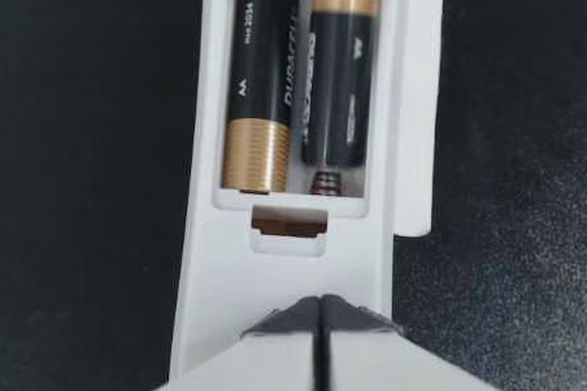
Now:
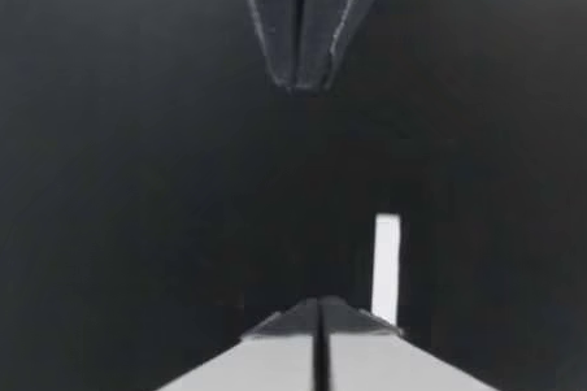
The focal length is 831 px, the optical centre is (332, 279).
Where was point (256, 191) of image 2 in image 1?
out of view
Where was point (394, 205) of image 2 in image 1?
out of view
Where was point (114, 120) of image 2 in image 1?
out of view
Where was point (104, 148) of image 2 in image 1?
out of view
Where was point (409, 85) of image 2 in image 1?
out of view
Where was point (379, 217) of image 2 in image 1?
out of view
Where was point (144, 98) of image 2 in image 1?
out of view
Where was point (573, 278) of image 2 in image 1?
out of view
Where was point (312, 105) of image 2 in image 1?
out of view
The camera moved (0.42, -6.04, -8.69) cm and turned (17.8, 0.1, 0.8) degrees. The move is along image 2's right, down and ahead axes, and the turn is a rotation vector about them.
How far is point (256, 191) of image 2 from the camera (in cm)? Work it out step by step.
Match in image 1: out of view, so can't triangulate
Depth: about 33.7 cm
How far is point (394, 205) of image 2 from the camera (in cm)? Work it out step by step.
Match in image 1: out of view, so can't triangulate
Depth: about 33.5 cm
